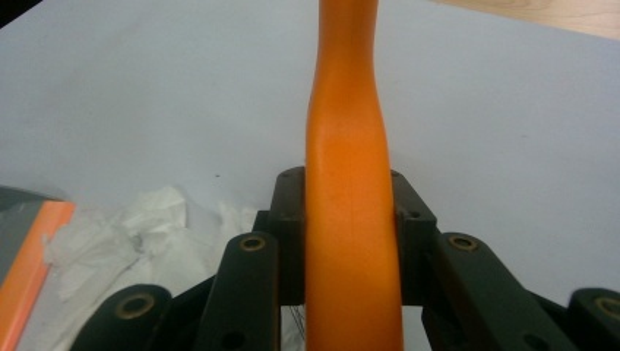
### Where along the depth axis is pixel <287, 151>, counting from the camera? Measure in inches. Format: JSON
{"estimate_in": 7.9}

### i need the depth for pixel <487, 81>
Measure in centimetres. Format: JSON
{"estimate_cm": 20.4}

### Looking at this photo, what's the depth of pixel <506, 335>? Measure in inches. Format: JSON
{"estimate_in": 1.8}

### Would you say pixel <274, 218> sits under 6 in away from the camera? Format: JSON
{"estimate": true}

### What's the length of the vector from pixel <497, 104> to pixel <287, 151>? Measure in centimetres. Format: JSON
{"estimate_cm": 13.3}

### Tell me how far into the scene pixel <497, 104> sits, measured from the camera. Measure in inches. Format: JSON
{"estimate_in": 7.6}

